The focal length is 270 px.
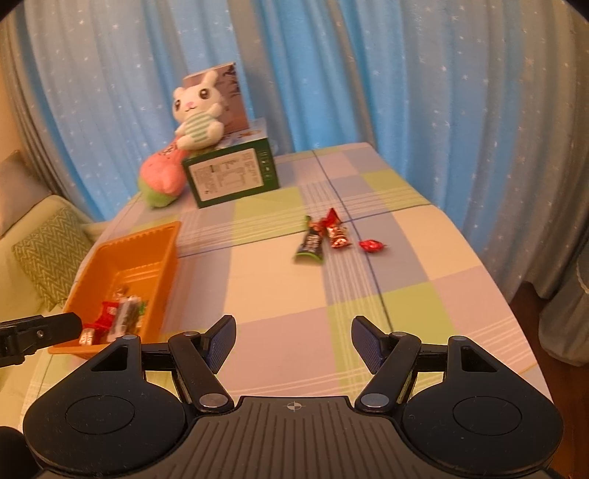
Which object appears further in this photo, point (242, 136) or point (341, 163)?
point (341, 163)

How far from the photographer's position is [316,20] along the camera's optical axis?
1.935 ft

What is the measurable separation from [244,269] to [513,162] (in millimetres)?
989

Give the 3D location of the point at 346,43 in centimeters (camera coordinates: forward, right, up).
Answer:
(57.4, 14.3, 57.1)

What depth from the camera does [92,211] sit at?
50.15 inches

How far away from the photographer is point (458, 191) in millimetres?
872

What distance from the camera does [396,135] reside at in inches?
31.87

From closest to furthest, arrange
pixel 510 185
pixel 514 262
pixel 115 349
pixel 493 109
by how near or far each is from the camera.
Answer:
pixel 115 349
pixel 493 109
pixel 510 185
pixel 514 262

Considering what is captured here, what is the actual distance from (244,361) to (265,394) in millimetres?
54

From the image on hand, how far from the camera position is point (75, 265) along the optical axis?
1.03 meters

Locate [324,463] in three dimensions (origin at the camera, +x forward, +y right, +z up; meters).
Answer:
(0.039, 0.006, -0.037)

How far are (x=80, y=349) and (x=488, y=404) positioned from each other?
42.8 centimetres

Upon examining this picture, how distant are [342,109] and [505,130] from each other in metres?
0.58

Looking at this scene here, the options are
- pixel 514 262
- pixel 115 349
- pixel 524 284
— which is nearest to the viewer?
pixel 115 349

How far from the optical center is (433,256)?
0.38 m

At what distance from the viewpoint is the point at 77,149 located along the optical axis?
39.76 inches

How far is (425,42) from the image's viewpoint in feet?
1.80

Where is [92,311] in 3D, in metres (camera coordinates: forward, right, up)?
(0.400, -0.368, -0.103)

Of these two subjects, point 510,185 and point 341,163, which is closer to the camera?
point 341,163

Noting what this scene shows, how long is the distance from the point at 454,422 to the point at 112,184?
1.52 meters

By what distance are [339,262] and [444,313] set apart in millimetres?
173

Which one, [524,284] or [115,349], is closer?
[115,349]

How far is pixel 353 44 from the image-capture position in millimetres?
586
